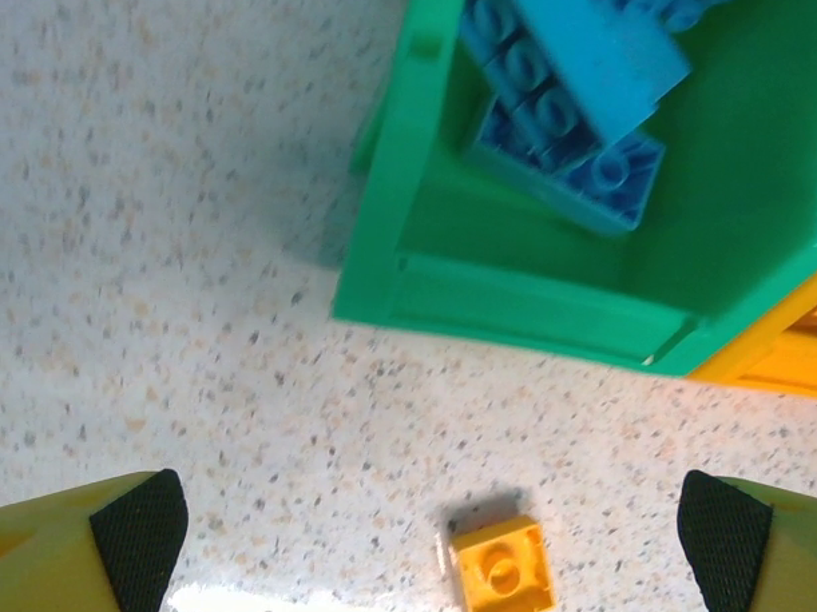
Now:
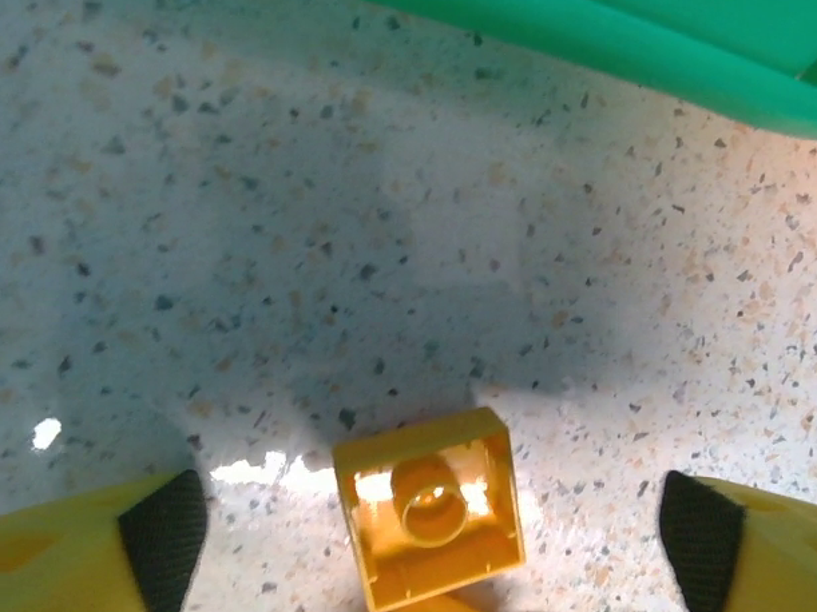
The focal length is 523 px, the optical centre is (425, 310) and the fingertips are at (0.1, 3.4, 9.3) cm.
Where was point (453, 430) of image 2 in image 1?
[511, 526]
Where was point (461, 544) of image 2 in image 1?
[517, 600]
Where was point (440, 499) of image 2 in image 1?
[505, 570]
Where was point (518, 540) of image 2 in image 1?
[550, 592]
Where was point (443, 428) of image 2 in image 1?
[505, 527]
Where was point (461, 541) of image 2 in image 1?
[518, 597]
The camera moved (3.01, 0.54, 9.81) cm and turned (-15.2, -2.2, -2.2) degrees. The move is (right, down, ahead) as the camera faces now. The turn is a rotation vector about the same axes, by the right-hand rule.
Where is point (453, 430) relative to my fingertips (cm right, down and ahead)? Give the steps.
Match in image 1: (511, 526)
Lens distortion: small
Corrected for the turn = (511, 526) rotated by (15.2, 2.2, 2.2) degrees = (520, 381)
Parallax in x = 520 − 453 = 67 px
Pixels from centre = 520 − 425 = 95 px
Depth = (focal length × move right − pixels from centre × move ahead) ÷ parallax = (523 × 3.01 − 95 × 9.81) ÷ 67 = (1574.23 − 931.95) ÷ 67 = 642.28 ÷ 67 = 9.6 cm
Right of the camera = (x − centre x) × depth ÷ focal length = (453 − 425) × 9.6 ÷ 523 = 0.5 cm
Down from the camera = (y − centre y) × depth ÷ focal length = (430 − 310) × 9.6 ÷ 523 = 2.2 cm
Offset = (right, down, depth) − fingertips = (0.5, 2.2, 9.6) − (0.1, 3.4, 9.3) = (0.4, -1.2, 0.3) cm
If I closed now, would that point be between the fingertips? maybe
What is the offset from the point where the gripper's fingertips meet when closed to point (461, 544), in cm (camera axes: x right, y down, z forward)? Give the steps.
Match in image 1: (517, 600)
Lens distortion: small
Corrected for the turn = (517, 600) rotated by (15.2, 2.2, 2.2) degrees = (520, 443)
Parallax in y = 443 − 544 = -101 px
Pixels from centre = 443 − 310 = 133 px
Depth = (focal length × move down − pixels from centre × move ahead) ÷ parallax = (523 × 0.54 − 133 × 9.81) ÷ (-101) = (282.42 − 1304.73) ÷ (-101) = -1022.31 ÷ (-101) = 10.1 cm
Right of the camera = (x − centre x) × depth ÷ focal length = (461 − 425) × 10.1 ÷ 523 = 0.7 cm
Down from the camera = (y − centre y) × depth ÷ focal length = (544 − 310) × 10.1 ÷ 523 = 4.5 cm
Offset = (right, down, depth) − fingertips = (0.7, 4.5, 10.1) − (0.1, 3.4, 9.3) = (0.6, 1.1, 0.8) cm
If I closed now, would that point be between the fingertips? maybe
